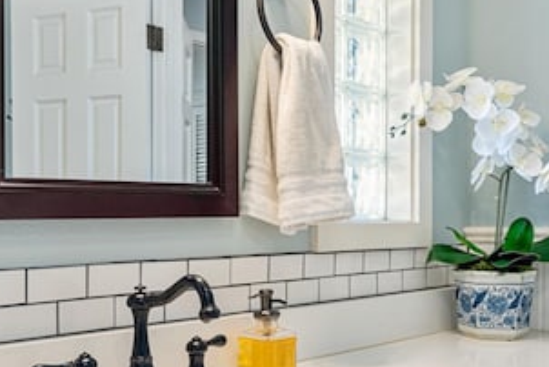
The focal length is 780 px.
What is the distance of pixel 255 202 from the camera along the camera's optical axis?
1.43 meters

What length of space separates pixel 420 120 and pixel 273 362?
74 centimetres

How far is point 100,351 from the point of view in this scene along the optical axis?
3.71ft

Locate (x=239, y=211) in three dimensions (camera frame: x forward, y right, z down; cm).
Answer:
(142, -6, 5)

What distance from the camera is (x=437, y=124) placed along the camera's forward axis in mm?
1743

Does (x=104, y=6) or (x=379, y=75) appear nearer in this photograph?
(x=104, y=6)

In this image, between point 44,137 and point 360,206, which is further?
point 360,206

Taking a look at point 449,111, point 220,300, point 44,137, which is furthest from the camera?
point 449,111

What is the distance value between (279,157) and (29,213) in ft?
1.63

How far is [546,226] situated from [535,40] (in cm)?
46

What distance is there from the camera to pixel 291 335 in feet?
4.26

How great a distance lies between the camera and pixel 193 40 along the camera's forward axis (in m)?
1.39

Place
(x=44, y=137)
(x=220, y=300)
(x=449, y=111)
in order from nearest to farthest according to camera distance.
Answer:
(x=44, y=137)
(x=220, y=300)
(x=449, y=111)

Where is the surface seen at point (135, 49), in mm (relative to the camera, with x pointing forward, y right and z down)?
(1298, -228, -217)

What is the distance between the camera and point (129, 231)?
1242mm

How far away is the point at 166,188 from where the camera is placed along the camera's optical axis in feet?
4.26

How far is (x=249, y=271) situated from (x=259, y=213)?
11 cm

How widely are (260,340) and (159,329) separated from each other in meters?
0.17

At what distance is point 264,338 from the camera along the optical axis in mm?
1269

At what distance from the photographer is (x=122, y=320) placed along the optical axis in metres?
1.20

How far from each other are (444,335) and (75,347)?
3.29 ft

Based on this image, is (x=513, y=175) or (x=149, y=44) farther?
(x=513, y=175)

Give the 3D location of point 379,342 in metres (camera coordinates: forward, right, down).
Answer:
(1.66, 0.22, 0.34)
